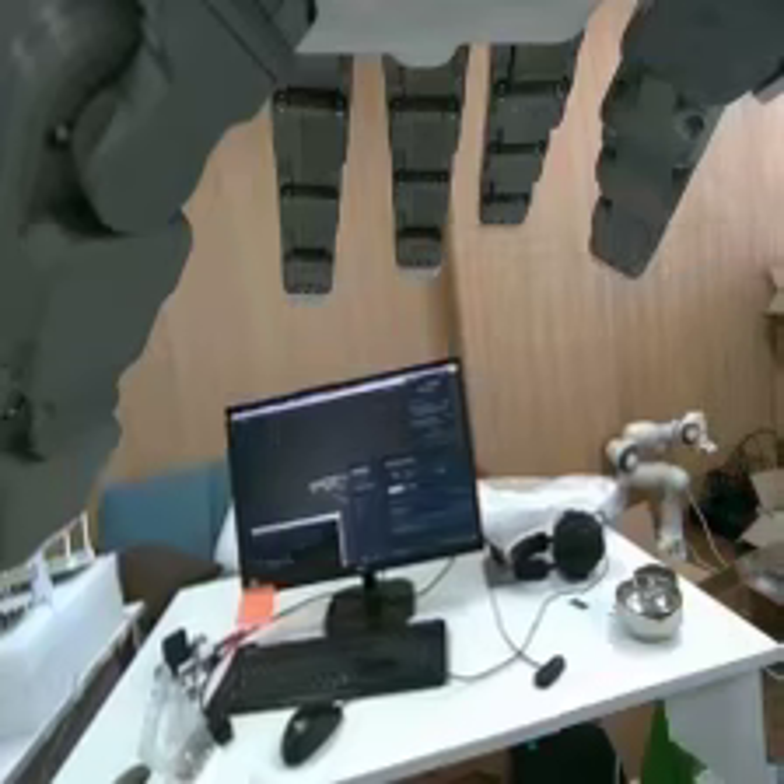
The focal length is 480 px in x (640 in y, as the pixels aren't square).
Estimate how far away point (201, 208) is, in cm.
255.1
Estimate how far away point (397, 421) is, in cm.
105.4
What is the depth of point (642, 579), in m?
0.891
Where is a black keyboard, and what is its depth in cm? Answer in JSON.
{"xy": [411, 656], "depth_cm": 87.8}
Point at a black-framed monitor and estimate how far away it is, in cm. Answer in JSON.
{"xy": [365, 477], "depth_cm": 105.0}
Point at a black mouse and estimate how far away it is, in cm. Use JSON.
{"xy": [309, 729], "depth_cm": 72.5}
